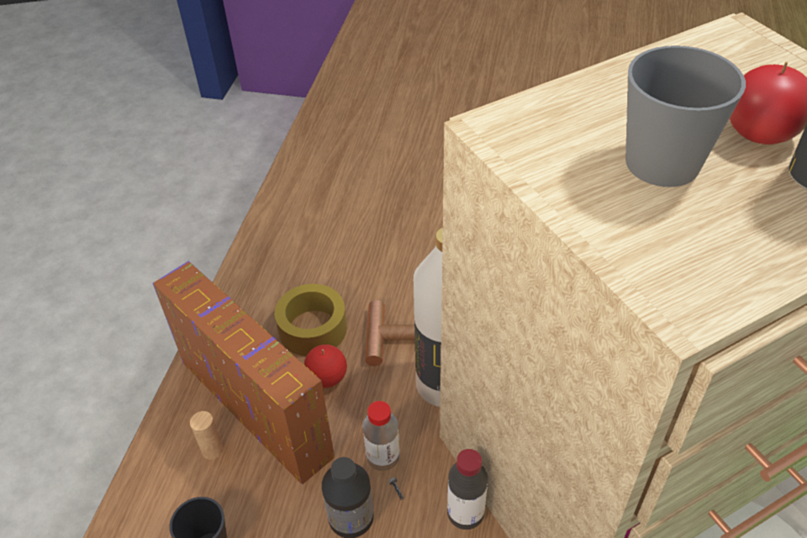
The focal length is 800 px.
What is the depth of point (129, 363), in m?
2.087
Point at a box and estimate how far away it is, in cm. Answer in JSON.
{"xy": [248, 371], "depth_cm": 99.4}
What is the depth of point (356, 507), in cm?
98.2
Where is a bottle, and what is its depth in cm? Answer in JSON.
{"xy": [381, 437], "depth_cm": 104.4}
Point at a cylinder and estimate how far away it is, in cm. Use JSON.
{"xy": [207, 435], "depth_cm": 107.9}
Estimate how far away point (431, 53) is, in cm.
181.4
